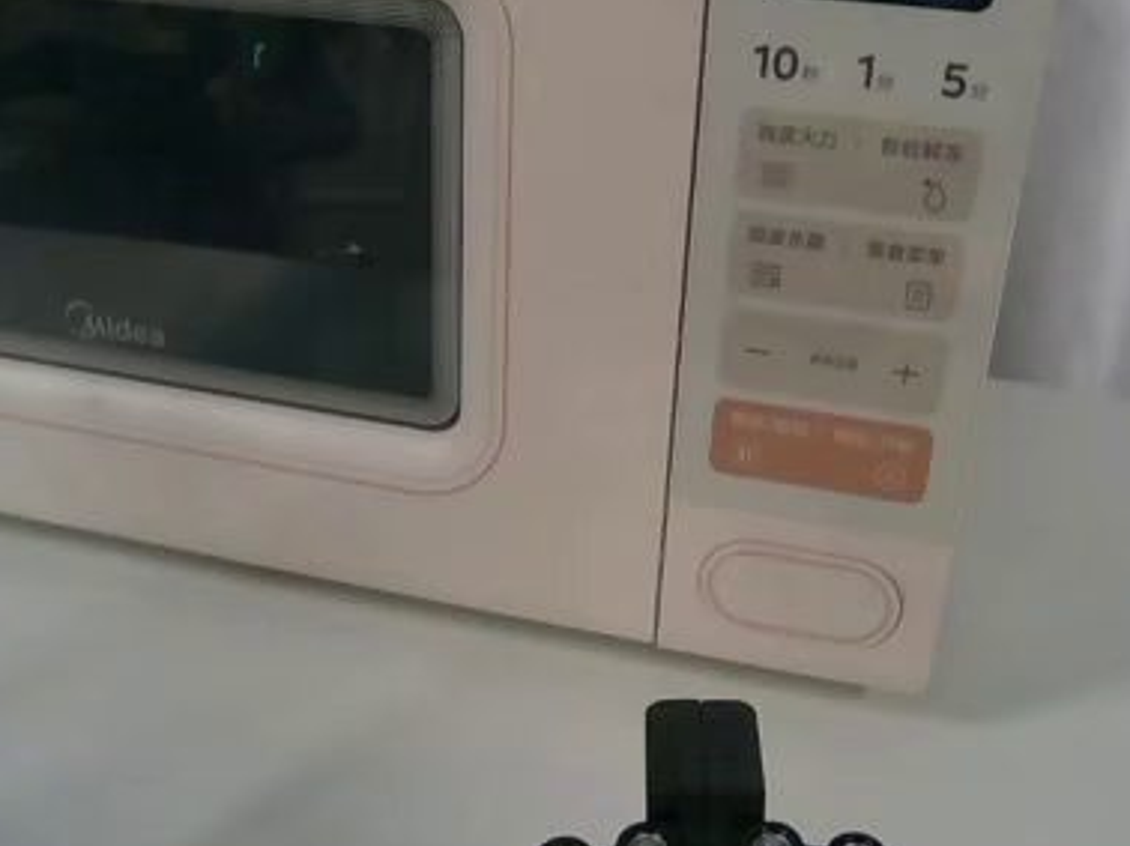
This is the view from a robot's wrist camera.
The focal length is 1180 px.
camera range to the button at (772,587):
34 cm.
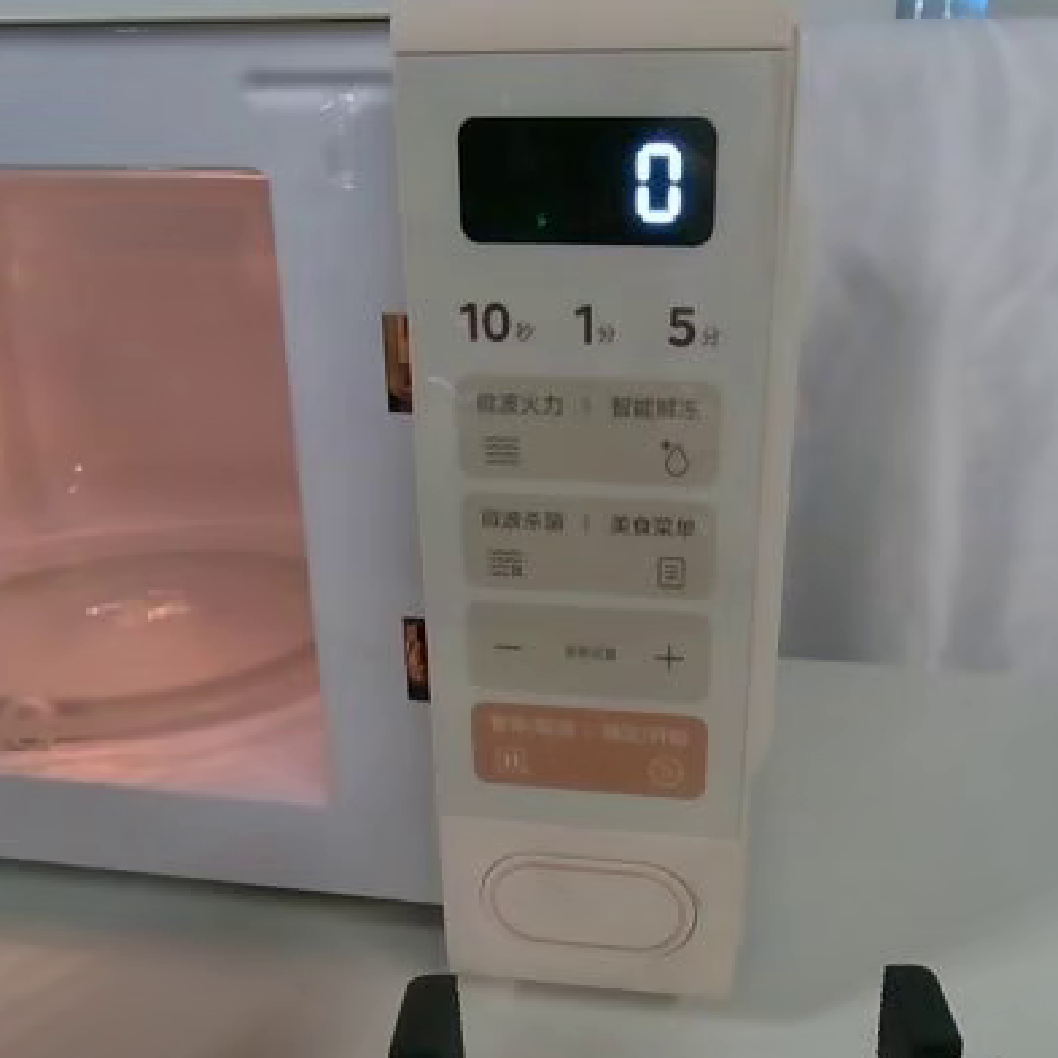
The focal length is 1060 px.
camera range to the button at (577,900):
28 cm.
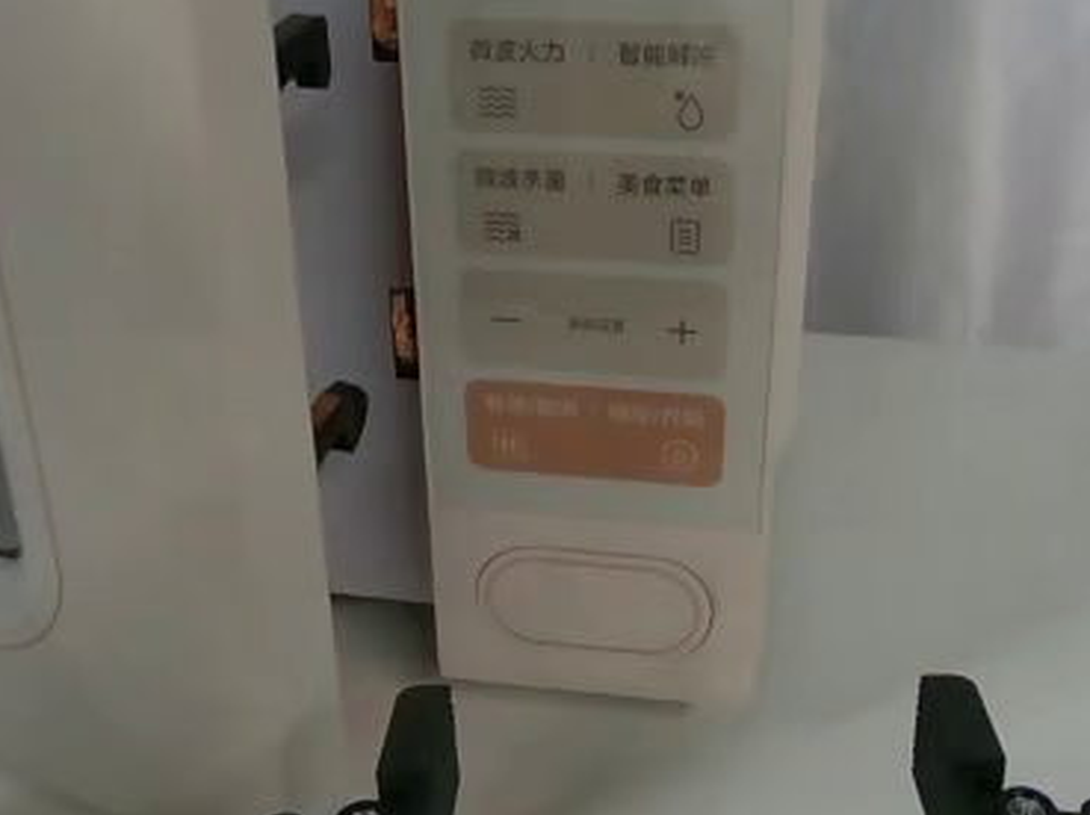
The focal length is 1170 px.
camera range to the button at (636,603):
28 cm.
